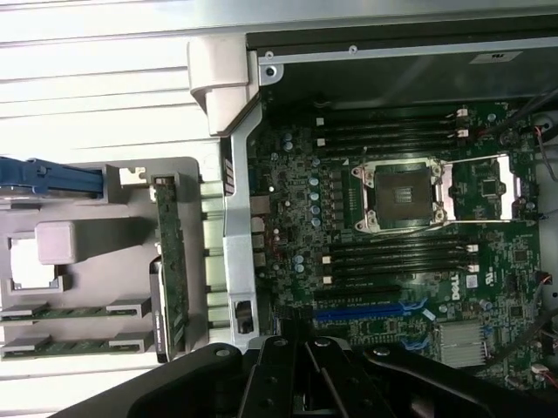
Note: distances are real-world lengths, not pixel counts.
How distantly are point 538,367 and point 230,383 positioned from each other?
407 millimetres

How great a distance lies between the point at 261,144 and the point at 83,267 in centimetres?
22.9

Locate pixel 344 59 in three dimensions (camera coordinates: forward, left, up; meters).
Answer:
(0.206, -0.040, 0.093)

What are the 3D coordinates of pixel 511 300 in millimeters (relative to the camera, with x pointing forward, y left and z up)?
(360, -247, -92)

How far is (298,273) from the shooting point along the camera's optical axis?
0.355 metres

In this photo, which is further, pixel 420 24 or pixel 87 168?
pixel 87 168

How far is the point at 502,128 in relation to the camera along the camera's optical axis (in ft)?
1.033

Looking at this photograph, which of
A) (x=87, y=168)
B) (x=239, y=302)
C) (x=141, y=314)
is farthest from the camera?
(x=141, y=314)

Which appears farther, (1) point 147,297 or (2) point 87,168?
(1) point 147,297

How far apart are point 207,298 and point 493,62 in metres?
0.336

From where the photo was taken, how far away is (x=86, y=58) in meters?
0.367

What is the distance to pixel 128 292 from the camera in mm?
363

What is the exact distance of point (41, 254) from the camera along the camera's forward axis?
22.7cm

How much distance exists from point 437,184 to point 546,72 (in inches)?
4.96

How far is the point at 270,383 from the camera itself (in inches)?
3.29

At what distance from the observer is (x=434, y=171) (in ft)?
1.149

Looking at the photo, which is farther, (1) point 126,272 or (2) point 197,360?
(1) point 126,272

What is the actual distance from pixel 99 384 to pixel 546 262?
510 millimetres

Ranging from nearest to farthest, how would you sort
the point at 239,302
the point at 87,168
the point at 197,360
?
the point at 197,360, the point at 239,302, the point at 87,168

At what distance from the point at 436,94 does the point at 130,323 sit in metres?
0.387

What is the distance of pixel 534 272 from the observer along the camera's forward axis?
1.180ft

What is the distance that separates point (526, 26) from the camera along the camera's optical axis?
228 mm

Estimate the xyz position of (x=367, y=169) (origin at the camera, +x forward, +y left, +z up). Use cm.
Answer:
(35.3, -9.2, 4.5)
